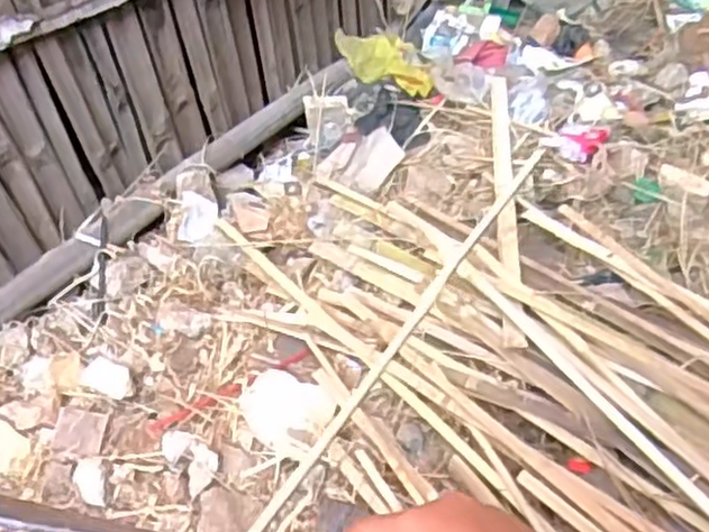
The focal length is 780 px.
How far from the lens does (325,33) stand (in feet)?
4.335

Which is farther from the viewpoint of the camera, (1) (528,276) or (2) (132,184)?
(2) (132,184)

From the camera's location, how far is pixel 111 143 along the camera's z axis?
1.051 metres

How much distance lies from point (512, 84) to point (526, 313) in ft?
1.631

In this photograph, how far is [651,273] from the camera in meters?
0.974

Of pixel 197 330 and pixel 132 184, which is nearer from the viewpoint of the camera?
pixel 197 330

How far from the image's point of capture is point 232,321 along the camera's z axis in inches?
39.53

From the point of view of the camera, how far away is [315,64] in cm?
132.3

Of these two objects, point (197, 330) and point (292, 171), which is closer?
point (197, 330)

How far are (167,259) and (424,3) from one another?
0.722 metres

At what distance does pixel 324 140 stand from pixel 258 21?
0.206m

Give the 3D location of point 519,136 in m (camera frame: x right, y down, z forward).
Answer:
(0.249, -0.196, 1.181)

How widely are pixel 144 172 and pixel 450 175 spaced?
1.453ft

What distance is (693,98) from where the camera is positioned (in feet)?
4.070

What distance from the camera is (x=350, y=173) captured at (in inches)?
46.30

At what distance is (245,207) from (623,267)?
52.5 cm

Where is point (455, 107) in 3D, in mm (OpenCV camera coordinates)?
(161, -254, 1249)

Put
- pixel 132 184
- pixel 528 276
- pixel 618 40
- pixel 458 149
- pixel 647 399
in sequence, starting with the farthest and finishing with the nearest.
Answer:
pixel 618 40, pixel 458 149, pixel 132 184, pixel 528 276, pixel 647 399

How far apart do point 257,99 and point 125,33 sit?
0.921 ft

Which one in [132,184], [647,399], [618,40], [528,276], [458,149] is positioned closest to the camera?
[647,399]

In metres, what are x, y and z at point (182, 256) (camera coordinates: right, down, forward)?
(-0.235, -0.013, 1.072)

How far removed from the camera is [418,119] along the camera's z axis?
1253mm

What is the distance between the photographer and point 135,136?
107.5 cm
